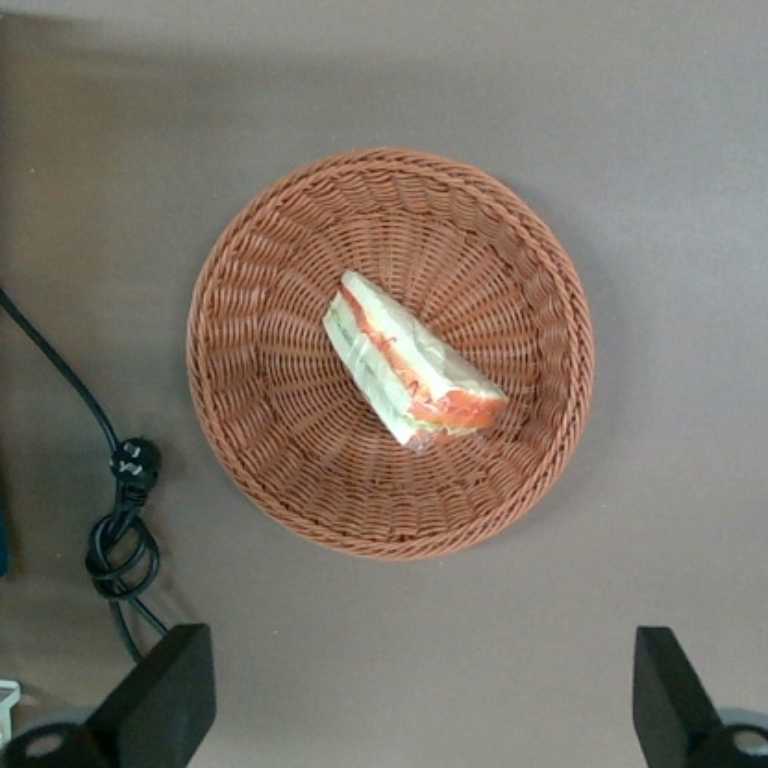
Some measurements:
Align with the round reddish-brown wicker basket at <258, 435>: left or right?
[1] right
[2] left
[2]
what correction lines the end effector up with the sandwich at <413, 363>? horizontal and vertical
[1] right by 3.0 centimetres, up by 3.1 centimetres
[2] left by 3.0 centimetres, down by 3.1 centimetres
[3] right by 3.0 centimetres, down by 3.1 centimetres
[4] left by 3.0 centimetres, up by 3.1 centimetres
[4]
How far to go forward till I'm level with the round reddish-brown wicker basket at <258, 435>?
[1] 22.5 centimetres
[2] 38.7 centimetres
[2]
how much further does the gripper need to advance to be level with the sandwich at <413, 363>
[1] 56.1 centimetres
[2] 29.9 centimetres
[2]
